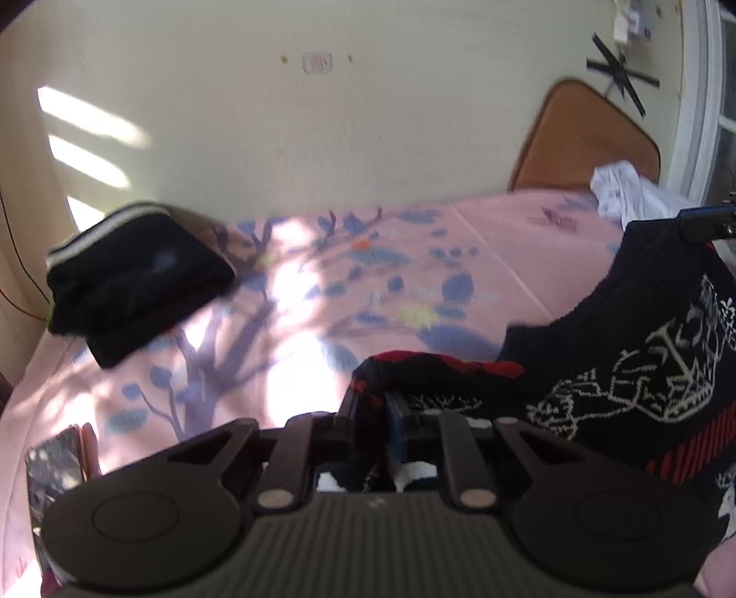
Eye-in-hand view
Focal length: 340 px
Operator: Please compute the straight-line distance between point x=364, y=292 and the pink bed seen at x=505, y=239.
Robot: About 19.0 centimetres.
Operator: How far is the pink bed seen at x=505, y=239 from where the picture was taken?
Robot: About 37.4 centimetres.
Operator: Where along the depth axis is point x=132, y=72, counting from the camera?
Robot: About 25.9 centimetres.
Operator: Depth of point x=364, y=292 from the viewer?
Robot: About 29.9 centimetres.
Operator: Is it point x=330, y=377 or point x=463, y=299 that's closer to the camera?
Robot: Point x=330, y=377.
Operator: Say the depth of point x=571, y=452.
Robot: About 7.1 centimetres.
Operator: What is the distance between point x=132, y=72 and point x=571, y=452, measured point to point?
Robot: About 52.1 centimetres.
